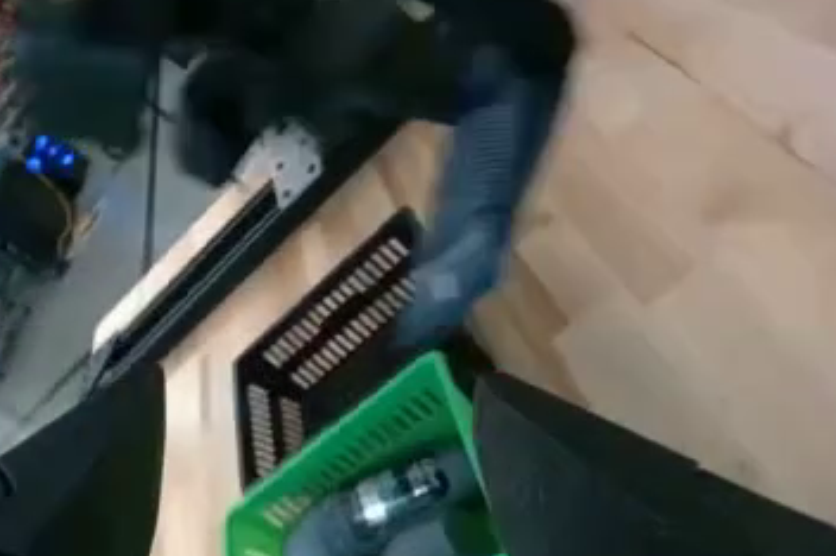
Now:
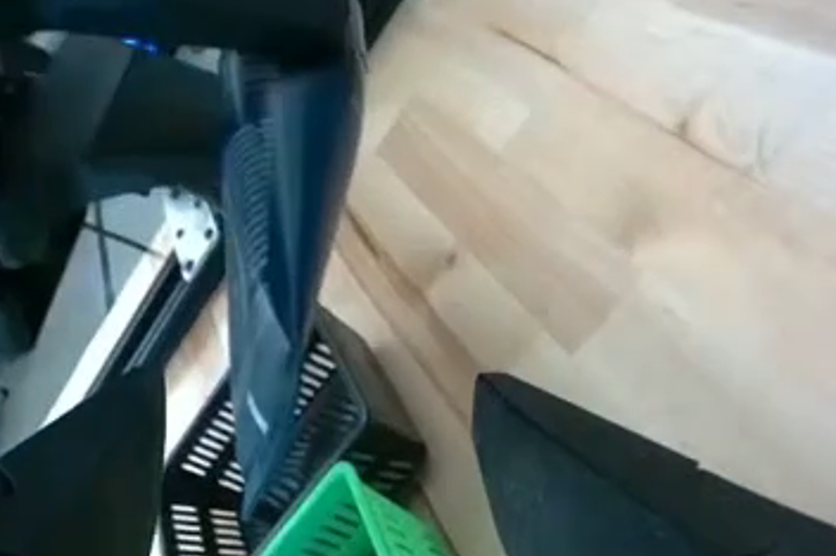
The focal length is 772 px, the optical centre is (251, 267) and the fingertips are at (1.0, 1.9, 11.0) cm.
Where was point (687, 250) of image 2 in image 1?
[765, 232]
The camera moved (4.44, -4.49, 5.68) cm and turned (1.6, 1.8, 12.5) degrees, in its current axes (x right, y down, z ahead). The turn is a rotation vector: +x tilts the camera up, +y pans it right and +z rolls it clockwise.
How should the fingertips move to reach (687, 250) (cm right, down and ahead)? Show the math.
Same point in image 1: (765, 232)
Lens distortion: small
Without the rotation = (765, 232) rotated by (-1.6, -1.8, -12.5) degrees = (713, 149)
Parallax in y = 149 - 250 = -101 px
Pixels from centre = 149 - 267 = -118 px
Depth = (focal length · move down - pixels from centre · move ahead) / parallax = (772 · (-4.49) - (-118) · 5.68) / (-101) = (-3466.28 - (-670.24)) / (-101) = -2796.04 / (-101) = 27.7 cm
Right of the camera ≈ 15.8 cm
Down from the camera ≈ -0.6 cm
From the fingertips = (right, down, depth) - fingertips = (15.8, -0.6, 27.7) - (1.0, 1.9, 11.0) = (14.8, -2.5, 16.7) cm
Would the fingertips close on that exact spot? no
